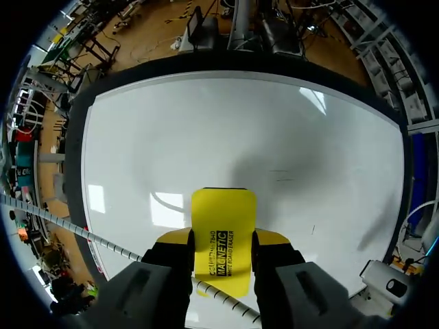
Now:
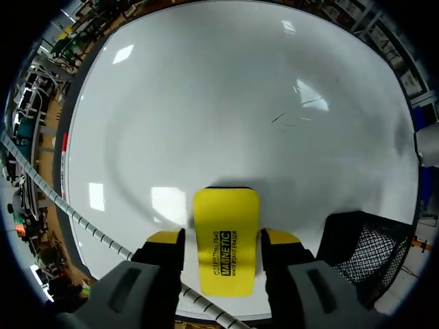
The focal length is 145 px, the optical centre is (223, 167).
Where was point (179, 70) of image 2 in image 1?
hidden
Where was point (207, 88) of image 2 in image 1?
hidden
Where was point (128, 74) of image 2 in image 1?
[131, 215]
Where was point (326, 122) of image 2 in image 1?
hidden
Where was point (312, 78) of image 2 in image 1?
hidden
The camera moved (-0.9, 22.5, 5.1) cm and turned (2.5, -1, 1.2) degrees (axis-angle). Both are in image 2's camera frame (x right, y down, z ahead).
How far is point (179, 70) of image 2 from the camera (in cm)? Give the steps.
Same point in image 1: hidden, so can't triangulate
Depth ≈ 13.7 cm
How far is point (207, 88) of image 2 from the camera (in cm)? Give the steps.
Same point in image 1: hidden, so can't triangulate
Depth ≈ 13.4 cm
